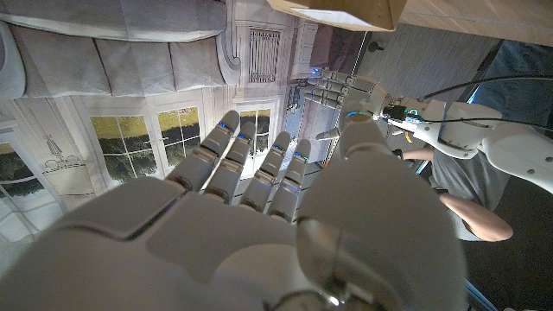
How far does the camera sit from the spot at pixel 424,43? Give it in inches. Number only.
63.6
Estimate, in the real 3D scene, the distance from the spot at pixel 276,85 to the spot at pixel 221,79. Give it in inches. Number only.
10.4
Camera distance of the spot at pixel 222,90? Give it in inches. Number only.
31.4
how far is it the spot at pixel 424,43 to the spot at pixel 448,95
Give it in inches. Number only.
17.6
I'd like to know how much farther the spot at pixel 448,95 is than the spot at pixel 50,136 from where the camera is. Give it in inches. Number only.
39.4
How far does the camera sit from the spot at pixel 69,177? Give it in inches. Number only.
26.4
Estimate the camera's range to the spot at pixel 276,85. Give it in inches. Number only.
36.0
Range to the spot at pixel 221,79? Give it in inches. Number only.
30.4
